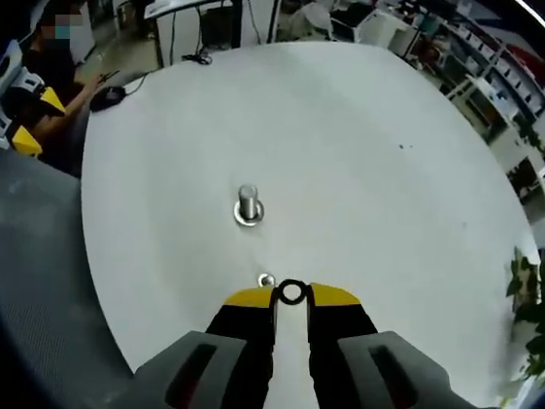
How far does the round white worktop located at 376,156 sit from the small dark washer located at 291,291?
266 mm
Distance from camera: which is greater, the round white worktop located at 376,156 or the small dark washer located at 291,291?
the round white worktop
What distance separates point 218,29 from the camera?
1410 mm
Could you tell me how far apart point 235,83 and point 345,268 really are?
401 mm
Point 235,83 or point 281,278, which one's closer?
point 281,278
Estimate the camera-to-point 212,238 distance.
240 mm
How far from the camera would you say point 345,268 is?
239 mm
